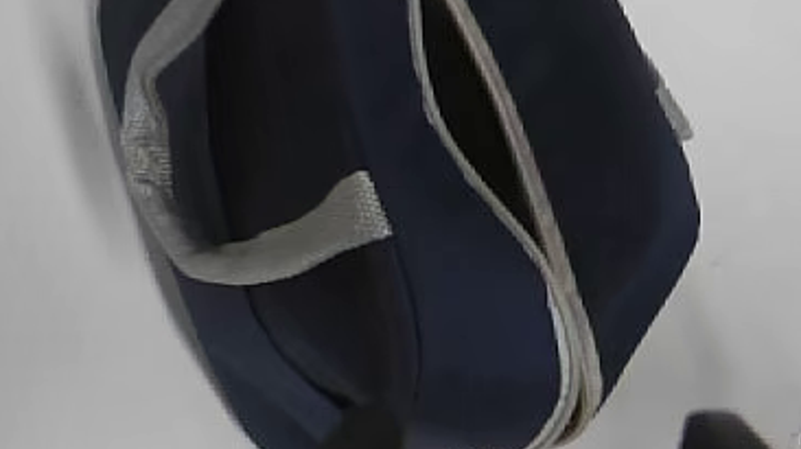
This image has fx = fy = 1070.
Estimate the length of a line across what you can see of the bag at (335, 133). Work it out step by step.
True span ~ 18.6 cm
Edges: (140, 216), (623, 13)
Apparent span = sqrt((623 - 140)**2 + (216 - 13)**2) = 524 px
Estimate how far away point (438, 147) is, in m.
0.343
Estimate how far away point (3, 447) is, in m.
0.438
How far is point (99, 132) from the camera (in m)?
0.489
